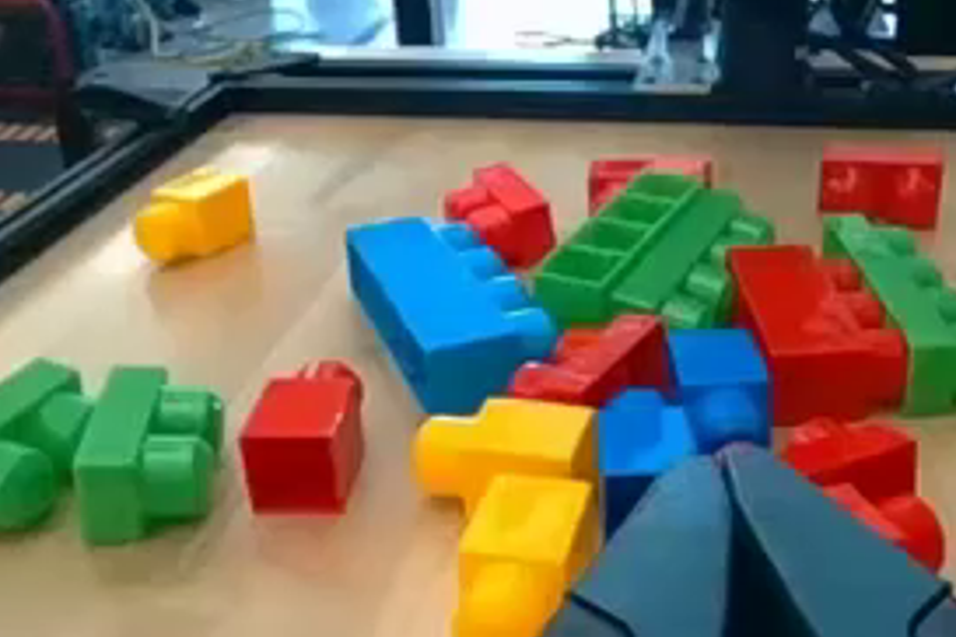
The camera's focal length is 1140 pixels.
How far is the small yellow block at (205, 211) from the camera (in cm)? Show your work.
Actual span ≈ 5.7 cm
Endpoints: (136, 225), (249, 203)
Apparent span = √((249 - 136)² + (225 - 203)²) = 115 px
Depth = focal length × actual span / apparent span = 1140 × 5.7 / 115 = 56.5 cm
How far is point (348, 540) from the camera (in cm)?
37.4
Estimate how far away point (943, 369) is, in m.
0.426
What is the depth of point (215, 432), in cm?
40.7
